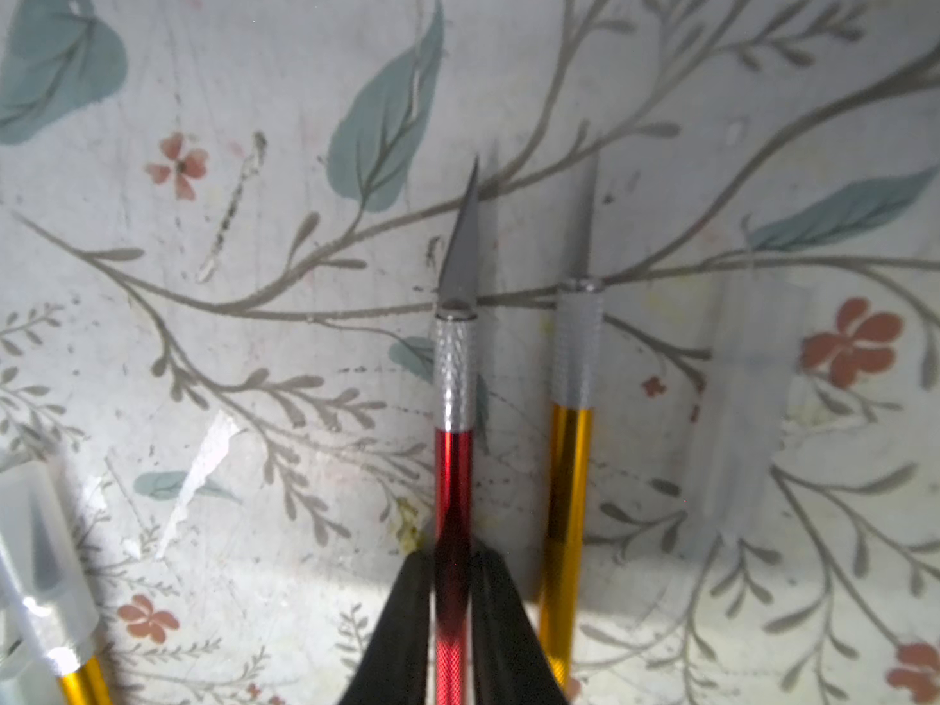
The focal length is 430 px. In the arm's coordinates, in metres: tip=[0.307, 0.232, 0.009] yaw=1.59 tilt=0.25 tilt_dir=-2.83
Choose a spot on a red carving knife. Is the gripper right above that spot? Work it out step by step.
Red carving knife: pixel (458, 280)
Where the gripper would land: (460, 577)
Offset right in the picture ≈ -0.001 m
Offset up in the picture ≈ 0.062 m
Picture right, in the arm's axes = (cos(yaw), sin(yaw)) = (cos(1.59), sin(1.59)) = (-0.019, 1.000)
Picture up, in the arm's axes = (-sin(yaw), cos(yaw)) = (-1.000, -0.019)
Move = offset right · picture right + offset up · picture up = -0.001 · (-0.019, 1.000) + 0.062 · (-1.000, -0.019) = (-0.062, -0.002) m
Target = tip + move = (0.307, 0.232) + (-0.062, -0.002) = (0.245, 0.230) m
Distance to move = √((-0.062)² + (-0.002)²) = 0.062 m
Lined up (within 0.02 m)? 0.062 ≥ 0.02, so no
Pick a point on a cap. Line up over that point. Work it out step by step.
Cap: pixel (30, 534)
Where the gripper would land: (460, 577)
Offset right in the picture ≈ -0.092 m
Offset up in the picture ≈ 0.010 m
Picture right, in the arm's axes = (cos(yaw), sin(yaw)) = (cos(1.59), sin(1.59)) = (-0.019, 1.000)
Picture up, in the arm's axes = (-sin(yaw), cos(yaw)) = (-1.000, -0.019)
Move = offset right · picture right + offset up · picture up = -0.092 · (-0.019, 1.000) + 0.010 · (-1.000, -0.019) = (-0.008, -0.092) m
Target = tip + move = (0.307, 0.232) + (-0.008, -0.092) = (0.299, 0.140) m
Distance to move = √((-0.008)² + (-0.092)²) = 0.092 m
Lined up already (within 0.02 m)? 0.092 ≥ 0.02, so no
